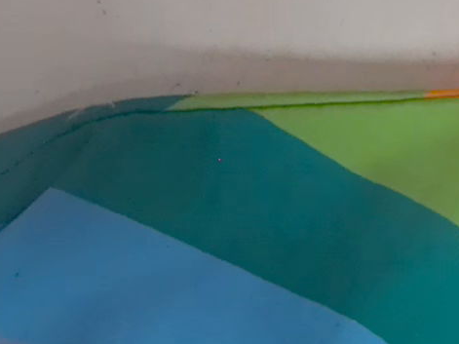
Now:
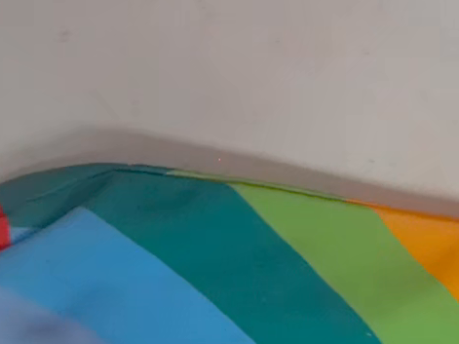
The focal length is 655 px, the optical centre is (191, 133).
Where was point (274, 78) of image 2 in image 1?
out of view
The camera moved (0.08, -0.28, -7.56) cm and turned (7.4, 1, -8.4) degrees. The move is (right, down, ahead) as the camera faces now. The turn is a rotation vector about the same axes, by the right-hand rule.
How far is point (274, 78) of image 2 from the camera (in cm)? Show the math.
In image 1: out of view, so can't triangulate
Depth ≈ 28.2 cm
